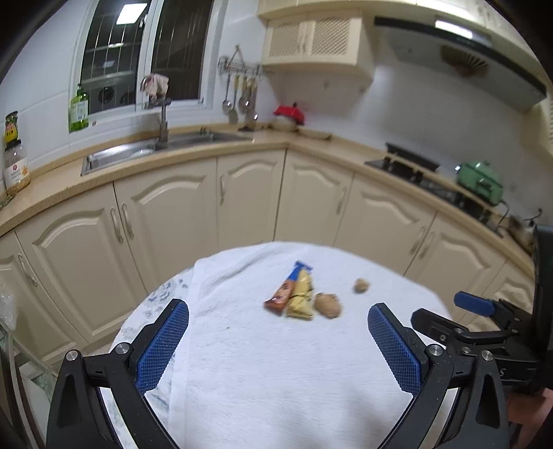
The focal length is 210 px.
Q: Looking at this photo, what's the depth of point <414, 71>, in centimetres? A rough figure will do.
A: 99
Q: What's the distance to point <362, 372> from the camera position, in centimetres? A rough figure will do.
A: 23
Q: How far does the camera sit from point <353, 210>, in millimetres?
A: 1178
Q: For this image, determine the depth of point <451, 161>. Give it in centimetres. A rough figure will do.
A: 108
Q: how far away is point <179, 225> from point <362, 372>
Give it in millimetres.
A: 971
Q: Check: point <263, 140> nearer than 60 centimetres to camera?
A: No.
